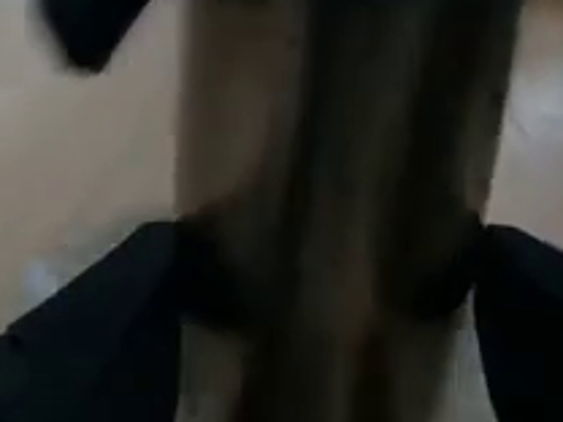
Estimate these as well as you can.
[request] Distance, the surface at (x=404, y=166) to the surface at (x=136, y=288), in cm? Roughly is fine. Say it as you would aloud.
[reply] Three centimetres.
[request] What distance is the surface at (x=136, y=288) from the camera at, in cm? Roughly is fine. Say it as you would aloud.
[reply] Nine centimetres.
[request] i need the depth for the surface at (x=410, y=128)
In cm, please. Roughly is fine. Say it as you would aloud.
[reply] Eight centimetres.
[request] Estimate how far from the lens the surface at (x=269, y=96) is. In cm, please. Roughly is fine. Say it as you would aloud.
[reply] Eight centimetres.
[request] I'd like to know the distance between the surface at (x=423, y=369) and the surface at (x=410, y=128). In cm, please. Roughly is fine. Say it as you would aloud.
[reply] Four centimetres.
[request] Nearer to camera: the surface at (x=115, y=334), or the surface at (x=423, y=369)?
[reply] The surface at (x=115, y=334).
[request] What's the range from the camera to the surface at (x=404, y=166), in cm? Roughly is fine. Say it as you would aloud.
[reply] Eight centimetres.
